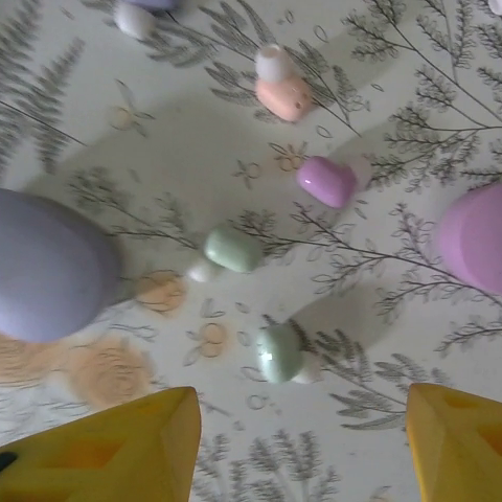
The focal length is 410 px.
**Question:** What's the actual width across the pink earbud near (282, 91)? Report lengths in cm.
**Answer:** 1.6 centimeters.

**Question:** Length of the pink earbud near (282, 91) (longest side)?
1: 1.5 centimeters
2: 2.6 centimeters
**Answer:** 2: 2.6 centimeters

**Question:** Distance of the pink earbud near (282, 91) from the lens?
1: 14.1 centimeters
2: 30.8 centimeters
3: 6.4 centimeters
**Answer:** 1: 14.1 centimeters

